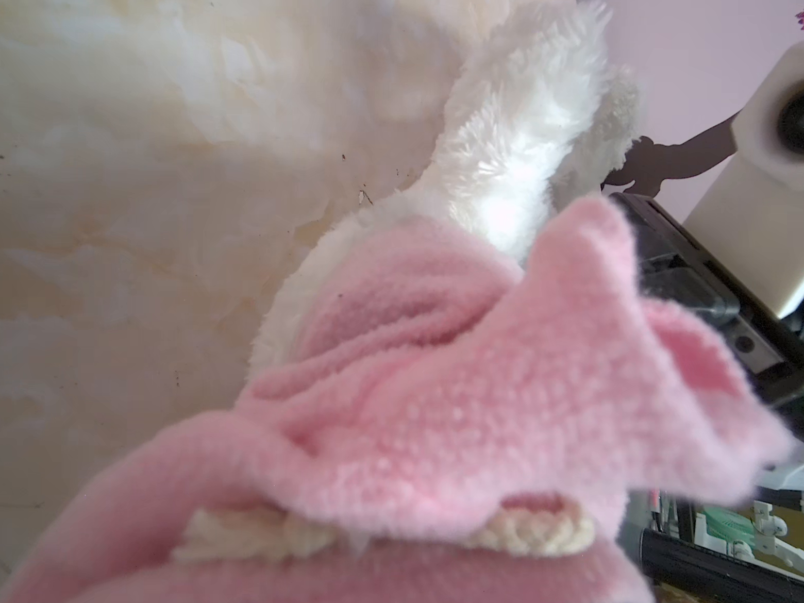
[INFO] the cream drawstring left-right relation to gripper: left
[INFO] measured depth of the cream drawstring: 4.9 cm
